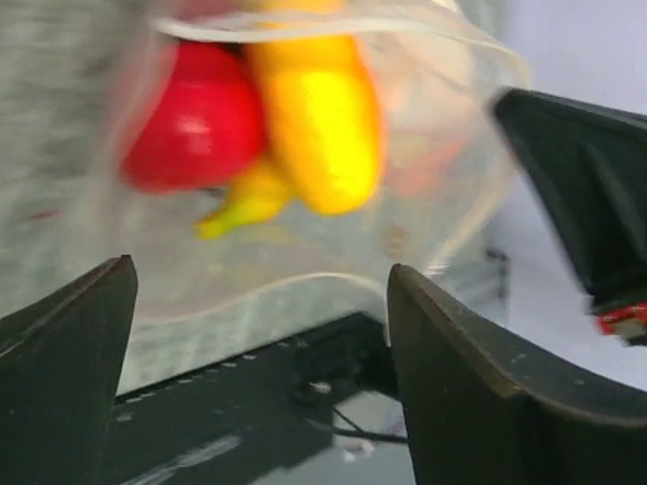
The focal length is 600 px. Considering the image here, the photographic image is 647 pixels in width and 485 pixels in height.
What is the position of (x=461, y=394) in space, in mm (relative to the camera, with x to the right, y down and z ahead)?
(20, 22, 89)

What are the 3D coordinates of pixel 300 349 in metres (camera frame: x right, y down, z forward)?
(-0.020, 0.092, 0.522)

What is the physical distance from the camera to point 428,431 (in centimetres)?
10.9

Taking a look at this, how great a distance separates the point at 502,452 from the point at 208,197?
0.369 metres

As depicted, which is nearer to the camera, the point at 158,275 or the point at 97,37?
the point at 97,37

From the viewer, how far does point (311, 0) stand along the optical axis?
0.840 feet

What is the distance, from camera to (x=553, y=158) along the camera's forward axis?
226mm

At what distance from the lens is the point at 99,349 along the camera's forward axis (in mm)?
119

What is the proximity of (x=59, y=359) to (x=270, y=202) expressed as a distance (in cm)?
22.0

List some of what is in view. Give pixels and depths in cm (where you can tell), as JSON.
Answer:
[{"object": "zip-top bag", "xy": [438, 178]}, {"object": "food", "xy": [317, 117], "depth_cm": 25.8}]

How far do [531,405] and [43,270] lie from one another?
0.334m

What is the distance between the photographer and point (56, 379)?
0.097 meters

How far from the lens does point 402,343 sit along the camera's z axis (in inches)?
5.17

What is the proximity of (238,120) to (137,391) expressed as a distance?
0.772ft

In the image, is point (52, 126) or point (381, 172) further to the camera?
point (52, 126)

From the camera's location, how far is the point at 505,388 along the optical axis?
0.076 meters

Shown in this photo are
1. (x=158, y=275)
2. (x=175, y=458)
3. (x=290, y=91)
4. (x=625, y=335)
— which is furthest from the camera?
(x=175, y=458)

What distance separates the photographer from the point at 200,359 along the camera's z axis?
0.447 metres
